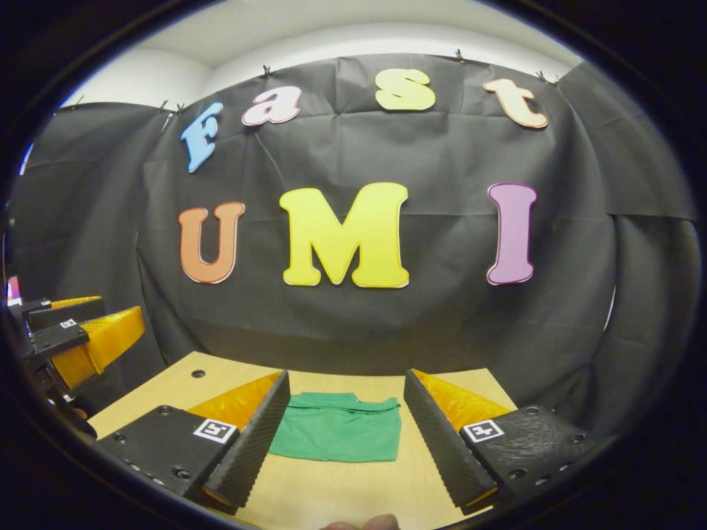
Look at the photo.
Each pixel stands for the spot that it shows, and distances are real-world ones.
point (x=487, y=362) → point (x=353, y=389) length: 46.1 cm.
estimated depth of point (x=435, y=238): 58.2 cm.
camera-nearest of point (x=441, y=124) and point (x=223, y=313): Point (x=441, y=124).
range to point (x=217, y=166): 66.1 cm.
depth of point (x=487, y=362): 63.5 cm.
